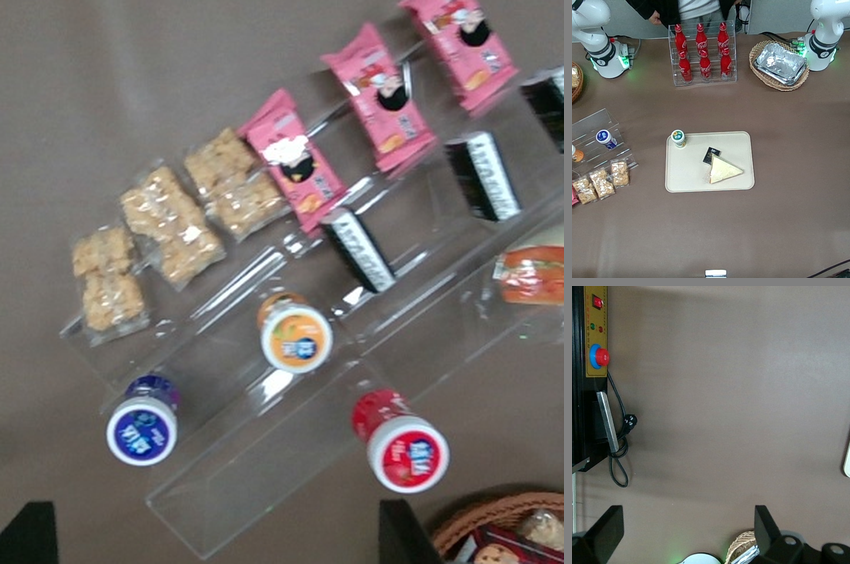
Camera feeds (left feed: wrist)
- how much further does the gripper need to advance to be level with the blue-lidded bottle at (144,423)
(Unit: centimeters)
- Roughly 28.2 centimeters
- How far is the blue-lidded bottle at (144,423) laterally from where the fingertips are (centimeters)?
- Left: 8.3 centimeters
